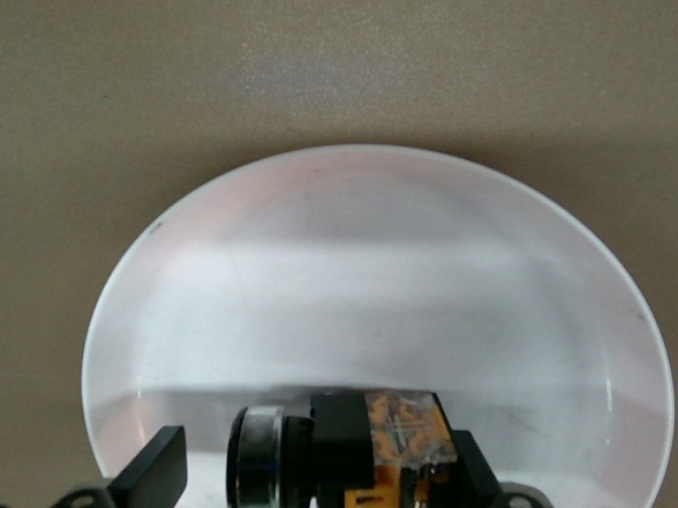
Query: Where in the image can you see a pale pink plate?
Result: (381, 266)
Query: Does this frame include the orange switch? Yes or no?
Result: Yes.
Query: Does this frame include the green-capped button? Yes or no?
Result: No.
